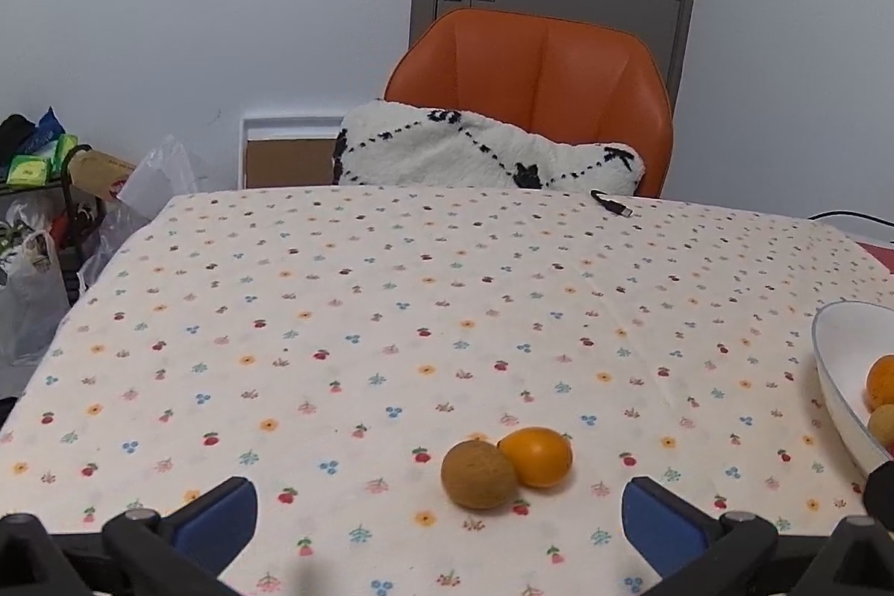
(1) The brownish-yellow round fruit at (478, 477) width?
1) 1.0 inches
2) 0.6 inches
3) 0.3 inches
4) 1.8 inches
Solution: 1
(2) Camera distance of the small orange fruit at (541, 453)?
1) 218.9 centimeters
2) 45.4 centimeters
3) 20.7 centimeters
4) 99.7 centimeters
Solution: 3
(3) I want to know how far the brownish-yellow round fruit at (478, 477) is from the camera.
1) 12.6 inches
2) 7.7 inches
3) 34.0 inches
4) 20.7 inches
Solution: 2
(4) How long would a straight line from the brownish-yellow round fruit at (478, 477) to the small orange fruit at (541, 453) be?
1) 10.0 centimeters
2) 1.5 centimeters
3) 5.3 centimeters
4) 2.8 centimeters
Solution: 4
